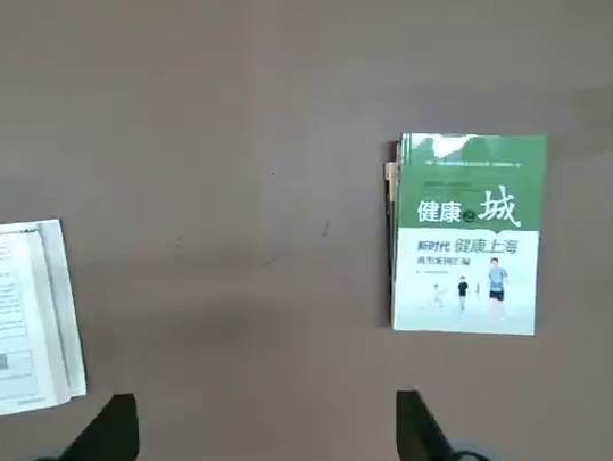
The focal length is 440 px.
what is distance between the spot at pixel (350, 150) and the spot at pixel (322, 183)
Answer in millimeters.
roughly 55 millimeters

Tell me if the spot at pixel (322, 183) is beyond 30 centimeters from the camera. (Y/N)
Y

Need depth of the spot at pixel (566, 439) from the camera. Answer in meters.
roughly 0.599 meters

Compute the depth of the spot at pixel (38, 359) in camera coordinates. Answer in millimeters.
roughly 545 millimeters

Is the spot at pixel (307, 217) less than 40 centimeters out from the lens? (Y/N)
N

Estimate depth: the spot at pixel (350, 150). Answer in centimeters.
roughly 56.5 centimeters

